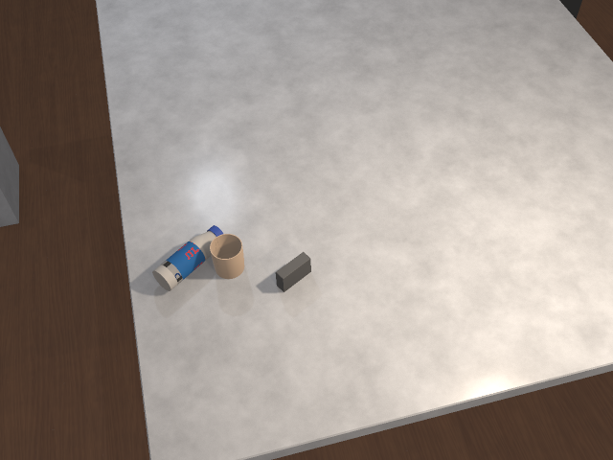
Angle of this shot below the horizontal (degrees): 51
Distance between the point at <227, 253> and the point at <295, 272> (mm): 131
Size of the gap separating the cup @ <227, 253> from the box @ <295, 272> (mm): 62
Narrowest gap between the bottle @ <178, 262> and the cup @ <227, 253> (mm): 7
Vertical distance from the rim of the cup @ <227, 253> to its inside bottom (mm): 50
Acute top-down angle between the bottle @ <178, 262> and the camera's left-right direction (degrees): 50
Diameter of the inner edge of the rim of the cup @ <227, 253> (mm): 49
